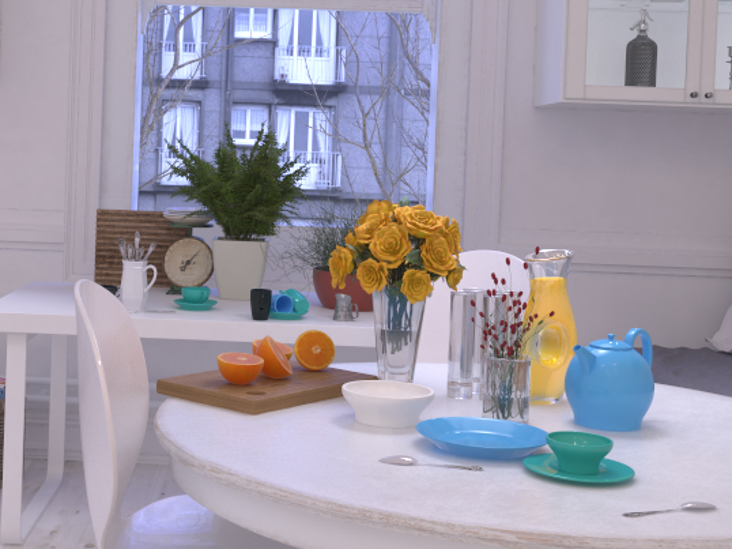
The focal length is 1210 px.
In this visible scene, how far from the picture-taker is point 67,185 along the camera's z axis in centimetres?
397

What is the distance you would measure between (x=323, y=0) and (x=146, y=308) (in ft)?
4.73

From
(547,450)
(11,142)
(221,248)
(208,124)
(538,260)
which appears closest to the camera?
(547,450)

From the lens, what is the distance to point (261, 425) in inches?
73.8

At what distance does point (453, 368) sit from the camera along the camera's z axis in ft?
7.13

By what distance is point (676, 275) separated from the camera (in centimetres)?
417

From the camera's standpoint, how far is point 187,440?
5.74 ft

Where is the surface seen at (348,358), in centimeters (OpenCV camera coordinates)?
(-6, 28, 411)

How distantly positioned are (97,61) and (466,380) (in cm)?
226

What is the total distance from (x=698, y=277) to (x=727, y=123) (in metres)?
0.52

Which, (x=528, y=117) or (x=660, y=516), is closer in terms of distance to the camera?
(x=660, y=516)

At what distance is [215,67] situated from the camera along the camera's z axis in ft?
23.8

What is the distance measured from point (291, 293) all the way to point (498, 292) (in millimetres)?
1064

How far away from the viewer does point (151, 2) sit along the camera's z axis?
407 cm

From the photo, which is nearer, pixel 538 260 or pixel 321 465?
pixel 321 465

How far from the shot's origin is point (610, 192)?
4.13 meters

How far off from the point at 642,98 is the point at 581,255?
632 mm

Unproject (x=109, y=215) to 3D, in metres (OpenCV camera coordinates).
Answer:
(-0.80, -0.18, 3.70)

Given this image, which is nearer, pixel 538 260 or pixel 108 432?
pixel 108 432

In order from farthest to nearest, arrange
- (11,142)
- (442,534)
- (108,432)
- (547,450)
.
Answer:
(11,142), (547,450), (108,432), (442,534)

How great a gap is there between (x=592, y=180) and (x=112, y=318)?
2.49 meters

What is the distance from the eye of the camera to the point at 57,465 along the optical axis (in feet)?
12.3

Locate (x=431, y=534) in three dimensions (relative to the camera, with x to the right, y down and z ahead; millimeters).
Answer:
(74, 301, 1448)
